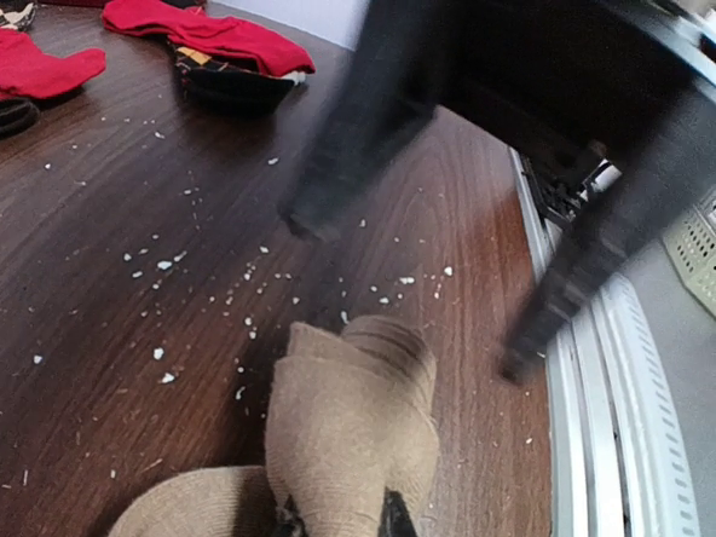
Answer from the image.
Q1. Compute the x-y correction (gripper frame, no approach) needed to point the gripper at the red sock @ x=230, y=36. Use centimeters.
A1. To line the gripper up with the red sock @ x=230, y=36 in its own frame, it should move 10.3 cm left and 17.4 cm up.

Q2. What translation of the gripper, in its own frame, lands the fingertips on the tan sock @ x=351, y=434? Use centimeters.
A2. It's 0.2 cm right, 2.2 cm up and 0.6 cm forward.

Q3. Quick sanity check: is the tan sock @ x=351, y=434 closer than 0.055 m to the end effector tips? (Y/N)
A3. Y.

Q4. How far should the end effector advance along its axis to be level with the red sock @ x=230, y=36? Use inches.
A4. 12.0 in more.

